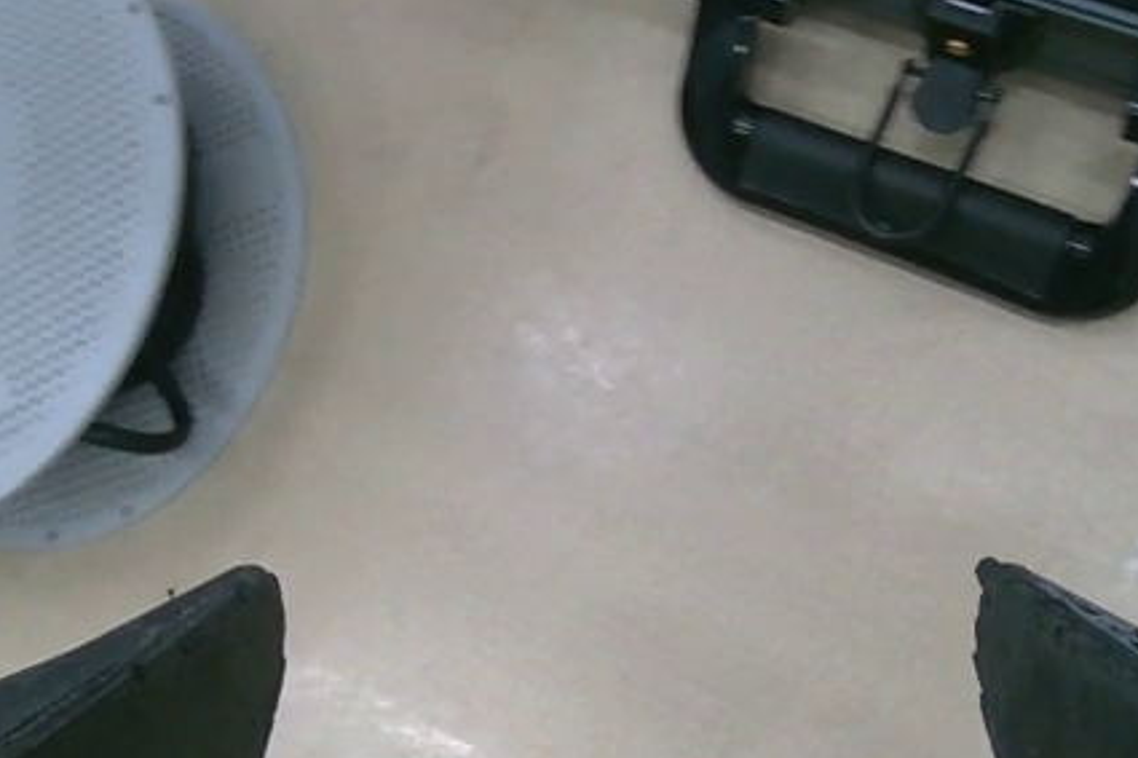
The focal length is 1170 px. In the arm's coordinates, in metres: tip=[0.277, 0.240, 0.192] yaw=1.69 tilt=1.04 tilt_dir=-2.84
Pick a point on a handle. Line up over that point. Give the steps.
Handle: pixel (906, 207)
Going straight down, the gripper lands at: (814, 619)
Error right in the image ≈ 0.030 m
Error up in the image ≈ 0.104 m
Image right, in the arm's axes = (cos(yaw), sin(yaw)) = (cos(1.69), sin(1.69)) = (-0.119, 0.993)
Image up, in the arm's axes = (-sin(yaw), cos(yaw)) = (-0.993, -0.119)
Move = error right * image right + error up * image up = 0.030 * (-0.119, 0.993) + 0.104 * (-0.993, -0.119) = (-0.107, 0.017) m
Target = tip + move = (0.277, 0.240) + (-0.107, 0.017) = (0.170, 0.257) m
Length of the move = sqrt((-0.107)^2 + 0.017^2) = 0.108 m
Lined up before moving (within 0.02 m)? 0.108 >= 0.02, so no
